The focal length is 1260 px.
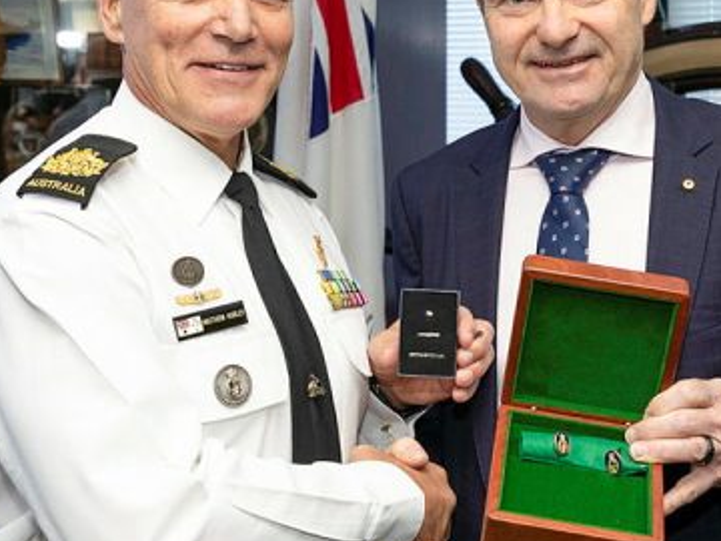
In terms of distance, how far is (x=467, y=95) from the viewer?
12.9 feet

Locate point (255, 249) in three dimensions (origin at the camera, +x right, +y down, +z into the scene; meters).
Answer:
(-0.11, -0.02, 1.38)

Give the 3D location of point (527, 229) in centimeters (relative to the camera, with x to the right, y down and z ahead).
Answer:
(21, -5, 159)

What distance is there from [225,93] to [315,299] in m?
0.26

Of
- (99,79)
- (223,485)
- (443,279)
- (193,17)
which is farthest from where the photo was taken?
(99,79)

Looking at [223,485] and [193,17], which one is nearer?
[223,485]

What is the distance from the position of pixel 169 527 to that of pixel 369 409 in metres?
0.46

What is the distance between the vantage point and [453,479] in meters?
1.55

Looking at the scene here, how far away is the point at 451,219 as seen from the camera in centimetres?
162

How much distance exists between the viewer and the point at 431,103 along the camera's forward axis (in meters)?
3.71

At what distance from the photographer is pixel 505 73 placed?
5.16 feet

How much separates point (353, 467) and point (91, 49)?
228 centimetres

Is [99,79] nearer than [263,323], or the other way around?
[263,323]

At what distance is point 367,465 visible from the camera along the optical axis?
127 cm

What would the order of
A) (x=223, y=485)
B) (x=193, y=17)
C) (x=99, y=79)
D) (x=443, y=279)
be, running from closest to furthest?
(x=223, y=485), (x=193, y=17), (x=443, y=279), (x=99, y=79)

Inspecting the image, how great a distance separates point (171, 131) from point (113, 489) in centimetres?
44

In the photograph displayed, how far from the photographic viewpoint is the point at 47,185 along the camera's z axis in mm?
1246

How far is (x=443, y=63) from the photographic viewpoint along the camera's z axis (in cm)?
370

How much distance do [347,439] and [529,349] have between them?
0.23 m

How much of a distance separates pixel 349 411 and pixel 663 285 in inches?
15.0

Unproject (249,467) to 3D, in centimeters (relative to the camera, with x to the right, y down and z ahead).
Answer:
(-10, 18, 118)

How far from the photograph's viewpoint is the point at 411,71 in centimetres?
364
